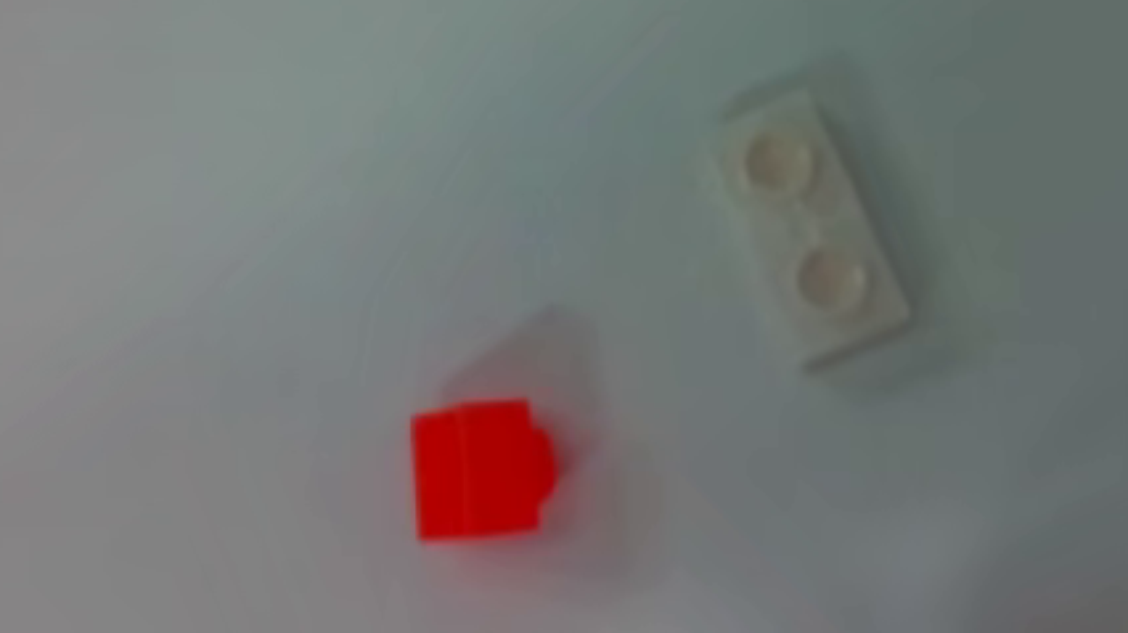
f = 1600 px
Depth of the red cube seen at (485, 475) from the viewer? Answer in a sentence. The red cube seen at (485, 475) is at a depth of 19.9 centimetres.
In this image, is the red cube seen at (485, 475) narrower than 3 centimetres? yes
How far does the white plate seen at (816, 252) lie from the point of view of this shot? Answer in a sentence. The camera is separated from the white plate seen at (816, 252) by 20.6 centimetres.
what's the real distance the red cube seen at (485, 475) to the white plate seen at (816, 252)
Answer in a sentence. The distance separating the red cube seen at (485, 475) and the white plate seen at (816, 252) is roughly 5.0 centimetres.
